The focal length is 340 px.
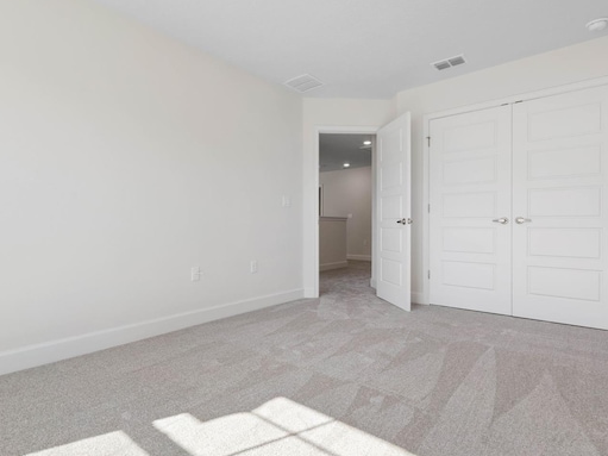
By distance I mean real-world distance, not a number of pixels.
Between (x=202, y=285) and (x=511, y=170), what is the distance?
10.6 feet

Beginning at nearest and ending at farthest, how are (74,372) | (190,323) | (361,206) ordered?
(74,372) < (190,323) < (361,206)

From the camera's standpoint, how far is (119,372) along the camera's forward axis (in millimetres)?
2054

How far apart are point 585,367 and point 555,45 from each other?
2.74 m

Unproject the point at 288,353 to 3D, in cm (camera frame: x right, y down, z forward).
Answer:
(-12, 88, 243)

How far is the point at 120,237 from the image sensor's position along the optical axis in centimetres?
255

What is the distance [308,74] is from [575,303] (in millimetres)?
3376

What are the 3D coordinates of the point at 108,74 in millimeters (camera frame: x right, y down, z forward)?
(-1462, -1146, 2474)

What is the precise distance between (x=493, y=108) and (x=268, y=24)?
2446 mm

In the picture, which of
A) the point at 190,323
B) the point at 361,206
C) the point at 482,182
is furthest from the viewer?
the point at 361,206

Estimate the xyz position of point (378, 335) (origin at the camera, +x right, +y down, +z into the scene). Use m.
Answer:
(0.61, 0.88, 2.88)

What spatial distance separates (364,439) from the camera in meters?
1.43

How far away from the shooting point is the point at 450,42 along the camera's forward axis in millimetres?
3106

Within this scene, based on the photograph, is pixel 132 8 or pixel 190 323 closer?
pixel 132 8

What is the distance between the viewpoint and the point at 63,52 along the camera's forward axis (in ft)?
7.33

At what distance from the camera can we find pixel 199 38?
2.93 meters

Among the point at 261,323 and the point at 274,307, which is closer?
the point at 261,323

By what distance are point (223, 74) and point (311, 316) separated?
257 cm

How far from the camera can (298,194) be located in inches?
170

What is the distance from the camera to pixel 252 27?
2.78 metres

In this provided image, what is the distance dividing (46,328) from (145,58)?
7.00ft

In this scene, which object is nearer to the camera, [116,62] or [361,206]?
[116,62]

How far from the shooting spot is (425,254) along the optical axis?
409 cm
